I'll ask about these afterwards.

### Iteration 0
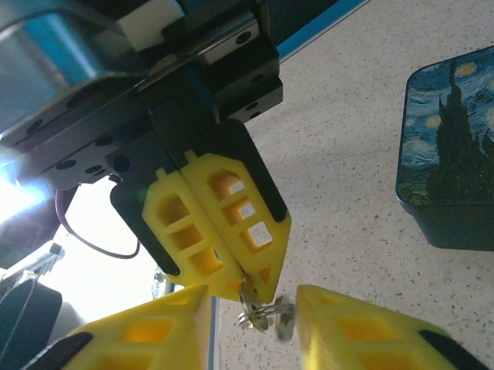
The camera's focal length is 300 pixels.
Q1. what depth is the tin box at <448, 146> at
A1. around 194mm

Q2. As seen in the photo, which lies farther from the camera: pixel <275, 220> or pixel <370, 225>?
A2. pixel <370, 225>

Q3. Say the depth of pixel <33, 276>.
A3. around 794mm

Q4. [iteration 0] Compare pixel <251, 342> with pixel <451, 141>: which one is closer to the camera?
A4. pixel <451, 141>


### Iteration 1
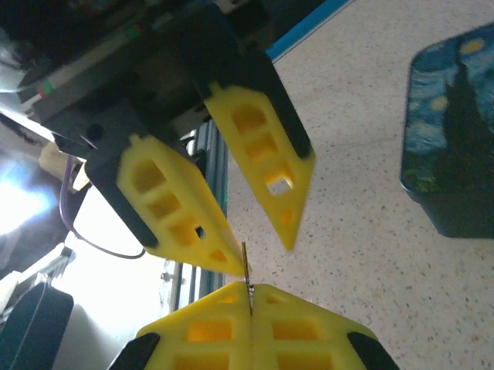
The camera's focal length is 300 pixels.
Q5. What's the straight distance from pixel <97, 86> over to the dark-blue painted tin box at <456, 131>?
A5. around 193mm

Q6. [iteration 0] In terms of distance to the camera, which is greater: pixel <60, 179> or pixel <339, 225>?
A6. pixel <339, 225>

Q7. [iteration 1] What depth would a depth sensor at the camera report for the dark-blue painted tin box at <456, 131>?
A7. around 180mm


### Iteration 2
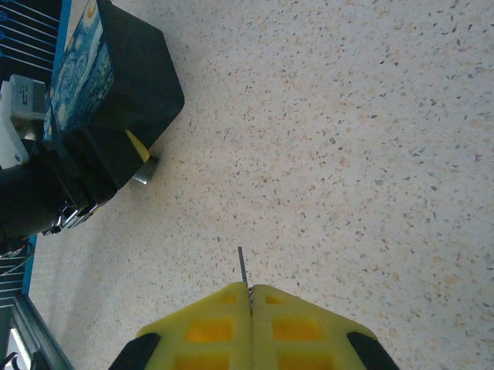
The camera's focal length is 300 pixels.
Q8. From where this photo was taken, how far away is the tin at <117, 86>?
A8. around 240mm

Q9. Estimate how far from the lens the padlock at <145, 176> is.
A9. around 334mm

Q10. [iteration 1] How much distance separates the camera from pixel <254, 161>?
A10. around 108mm


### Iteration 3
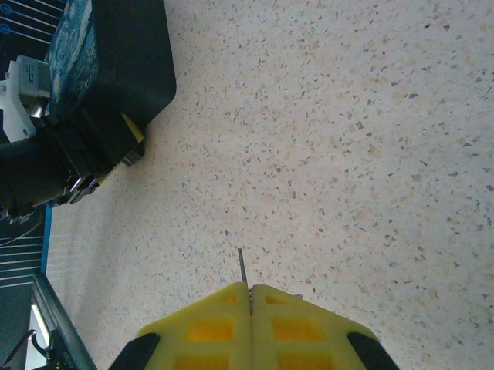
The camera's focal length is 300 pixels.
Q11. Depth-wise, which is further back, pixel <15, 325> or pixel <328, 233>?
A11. pixel <15, 325>

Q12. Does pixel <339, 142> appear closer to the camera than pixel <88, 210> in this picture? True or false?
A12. true


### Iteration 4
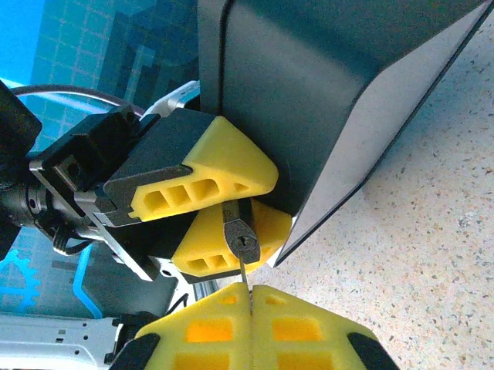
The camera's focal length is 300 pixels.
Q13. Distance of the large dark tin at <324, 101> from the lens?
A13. around 102mm

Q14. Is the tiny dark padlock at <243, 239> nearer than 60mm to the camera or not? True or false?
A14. false

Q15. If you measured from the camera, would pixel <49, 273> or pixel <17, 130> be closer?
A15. pixel <17, 130>


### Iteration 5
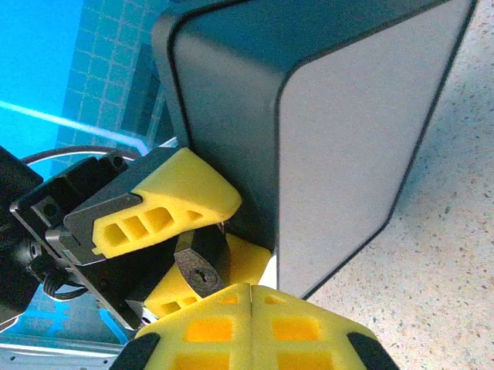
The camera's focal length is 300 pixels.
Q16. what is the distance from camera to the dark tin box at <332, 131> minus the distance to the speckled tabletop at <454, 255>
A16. around -80mm

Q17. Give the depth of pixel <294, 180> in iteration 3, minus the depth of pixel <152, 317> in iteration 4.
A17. -274mm

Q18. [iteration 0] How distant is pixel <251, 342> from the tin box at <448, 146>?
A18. around 240mm

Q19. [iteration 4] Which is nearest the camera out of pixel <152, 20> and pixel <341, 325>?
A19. pixel <341, 325>

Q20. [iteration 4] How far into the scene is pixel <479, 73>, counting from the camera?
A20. around 203mm

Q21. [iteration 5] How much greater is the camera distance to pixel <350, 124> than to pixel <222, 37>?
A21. around 23mm

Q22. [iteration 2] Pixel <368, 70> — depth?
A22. around 181mm

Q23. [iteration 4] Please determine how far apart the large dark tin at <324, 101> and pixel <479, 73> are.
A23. around 173mm

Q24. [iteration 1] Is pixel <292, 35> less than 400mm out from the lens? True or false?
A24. false

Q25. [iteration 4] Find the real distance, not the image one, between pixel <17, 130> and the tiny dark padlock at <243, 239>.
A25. around 149mm

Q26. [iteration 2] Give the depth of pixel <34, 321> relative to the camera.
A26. around 577mm

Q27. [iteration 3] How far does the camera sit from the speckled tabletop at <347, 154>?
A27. around 165mm

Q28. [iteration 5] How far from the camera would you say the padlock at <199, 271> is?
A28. around 115mm

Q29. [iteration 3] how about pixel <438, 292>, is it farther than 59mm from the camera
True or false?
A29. true

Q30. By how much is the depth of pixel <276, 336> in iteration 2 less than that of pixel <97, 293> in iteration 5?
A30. 79mm

